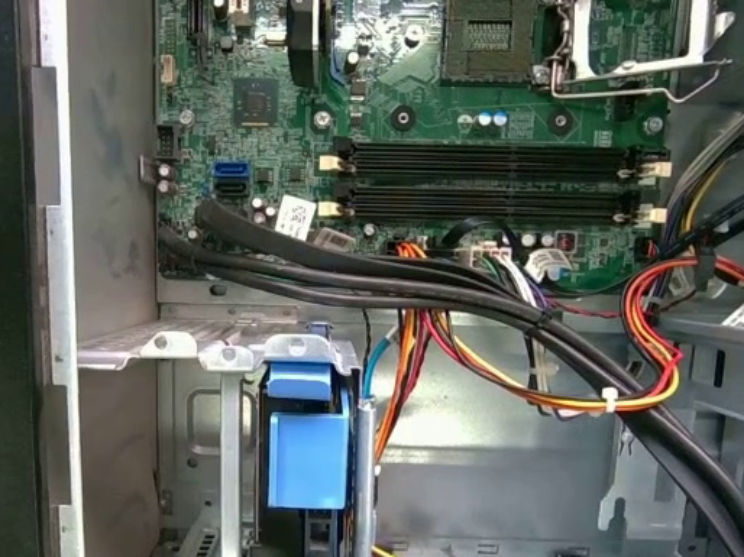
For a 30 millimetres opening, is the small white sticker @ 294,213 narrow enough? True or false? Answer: true
